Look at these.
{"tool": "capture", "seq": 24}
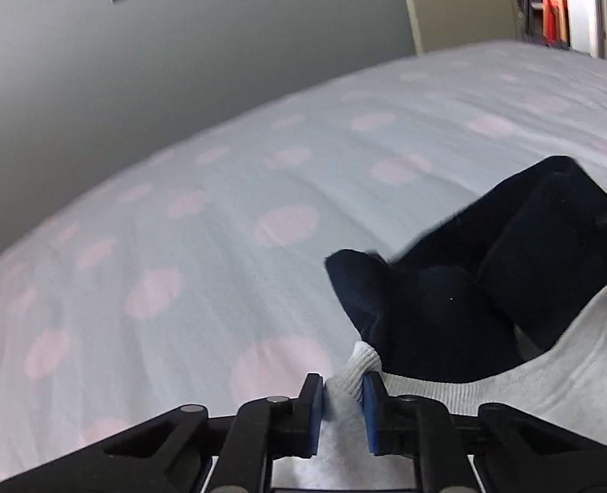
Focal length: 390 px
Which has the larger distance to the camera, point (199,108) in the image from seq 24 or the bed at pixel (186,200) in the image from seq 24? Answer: point (199,108) in the image from seq 24
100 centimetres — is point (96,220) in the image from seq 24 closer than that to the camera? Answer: yes
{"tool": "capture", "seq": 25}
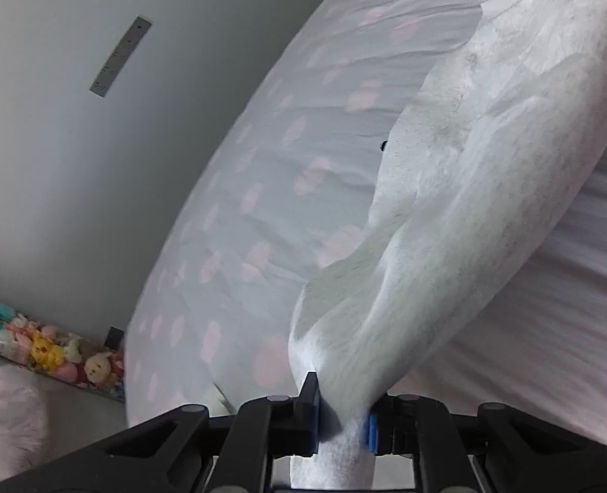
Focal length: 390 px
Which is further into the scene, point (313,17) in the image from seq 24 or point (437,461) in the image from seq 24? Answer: point (313,17) in the image from seq 24
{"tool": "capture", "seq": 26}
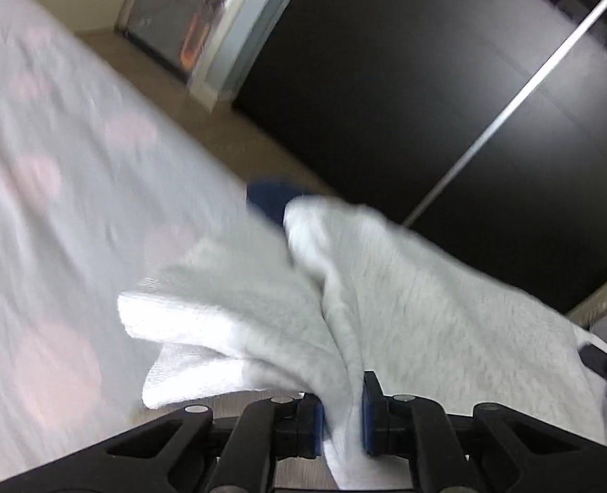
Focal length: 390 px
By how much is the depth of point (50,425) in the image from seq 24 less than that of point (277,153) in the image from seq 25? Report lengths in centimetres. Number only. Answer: 46.9
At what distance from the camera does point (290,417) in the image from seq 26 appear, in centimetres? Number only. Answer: 10.0
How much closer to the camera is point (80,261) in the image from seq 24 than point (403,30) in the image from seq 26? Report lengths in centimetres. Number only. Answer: 60.7
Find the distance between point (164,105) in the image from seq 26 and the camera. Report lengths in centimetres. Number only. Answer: 140.2
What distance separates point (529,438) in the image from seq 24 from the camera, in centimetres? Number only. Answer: 7.3
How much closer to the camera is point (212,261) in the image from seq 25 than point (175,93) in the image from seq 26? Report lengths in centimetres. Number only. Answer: 74.3
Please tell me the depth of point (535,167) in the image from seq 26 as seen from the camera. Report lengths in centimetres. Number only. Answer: 101.1
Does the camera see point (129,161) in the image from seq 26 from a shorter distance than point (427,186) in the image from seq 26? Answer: yes
